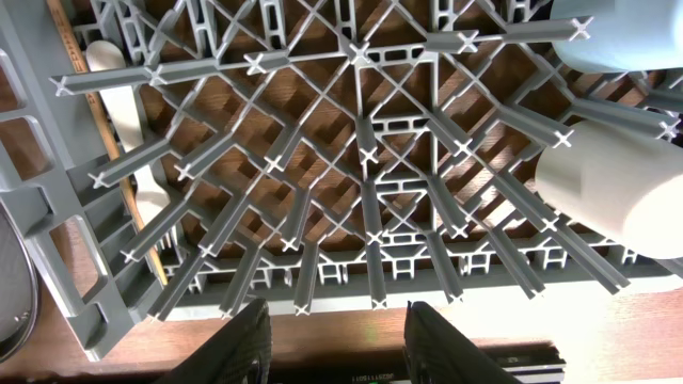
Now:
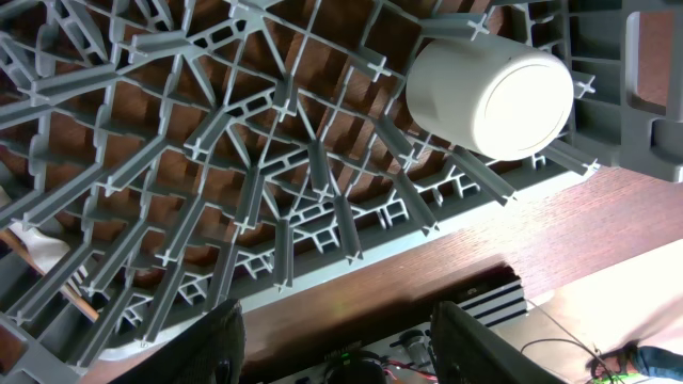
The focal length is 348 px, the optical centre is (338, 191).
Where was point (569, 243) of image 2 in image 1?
[620, 344]
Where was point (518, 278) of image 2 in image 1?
[562, 362]
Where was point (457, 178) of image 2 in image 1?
[547, 250]
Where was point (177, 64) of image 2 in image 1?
[344, 68]
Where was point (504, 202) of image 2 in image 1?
[615, 291]
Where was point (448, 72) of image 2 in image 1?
[609, 157]
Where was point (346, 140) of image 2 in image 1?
[457, 182]
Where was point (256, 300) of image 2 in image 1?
[318, 304]
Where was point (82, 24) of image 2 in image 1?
[279, 8]
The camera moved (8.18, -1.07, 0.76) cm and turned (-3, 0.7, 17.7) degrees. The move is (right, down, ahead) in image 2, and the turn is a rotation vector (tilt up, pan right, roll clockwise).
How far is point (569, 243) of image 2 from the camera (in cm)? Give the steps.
Match in image 1: (620, 344)
Lens distortion: small
With the camera's turn undone = (620, 344) rotated by (3, -0.7, -17.7) degrees = (639, 232)
Shift in x = 639 - 569 = 70 px
Pixels from centre = 639 - 338 = 301 px
Depth = (focal length * move right - pixels from centre * move ahead) / shift = (348 * 8.18 - 301 * 0.76) / 70 = (2846.64 - 228.76) / 70 = 2617.88 / 70 = 37.4 cm
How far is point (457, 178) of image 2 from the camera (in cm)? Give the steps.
Match in image 1: (547, 250)
Lens distortion: small
With the camera's turn undone = (547, 250) rotated by (3, -0.7, -17.7) degrees = (546, 167)
Shift in x = 546 - 457 = 89 px
Pixels from centre = 546 - 338 = 208 px
Depth = (focal length * move right - pixels from centre * move ahead) / shift = (348 * 8.18 - 208 * 0.76) / 89 = (2846.64 - 158.08) / 89 = 2688.56 / 89 = 30.2 cm
